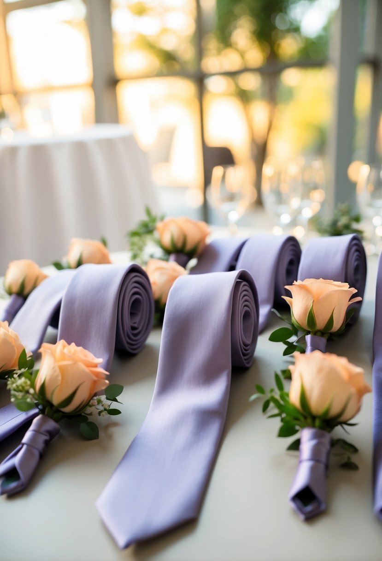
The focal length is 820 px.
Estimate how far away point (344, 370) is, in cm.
58.0
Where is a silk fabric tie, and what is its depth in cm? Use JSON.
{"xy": [184, 407], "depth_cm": 66.4}
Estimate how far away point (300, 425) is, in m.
0.603
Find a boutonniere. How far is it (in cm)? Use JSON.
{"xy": [315, 420], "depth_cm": 59.6}
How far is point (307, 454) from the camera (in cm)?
58.9
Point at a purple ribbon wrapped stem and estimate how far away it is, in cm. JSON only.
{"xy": [311, 474], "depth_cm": 57.9}
